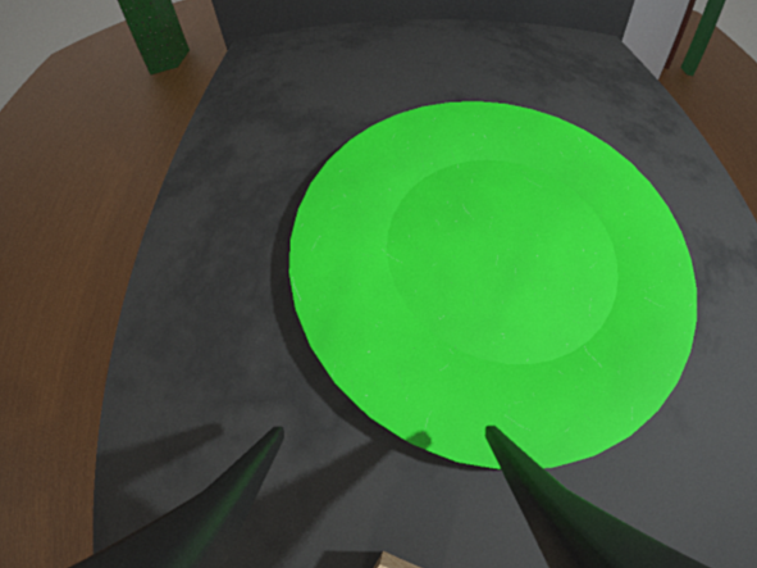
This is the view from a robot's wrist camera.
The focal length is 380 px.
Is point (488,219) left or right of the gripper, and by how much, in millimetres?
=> 63 millimetres to the right
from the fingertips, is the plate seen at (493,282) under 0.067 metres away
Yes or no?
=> no
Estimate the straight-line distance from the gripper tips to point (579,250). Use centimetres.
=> 16.0 centimetres
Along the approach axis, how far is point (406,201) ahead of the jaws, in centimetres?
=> 10.9 centimetres
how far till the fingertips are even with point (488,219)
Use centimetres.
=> 9.9 centimetres
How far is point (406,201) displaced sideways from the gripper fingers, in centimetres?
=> 1.4 centimetres to the right
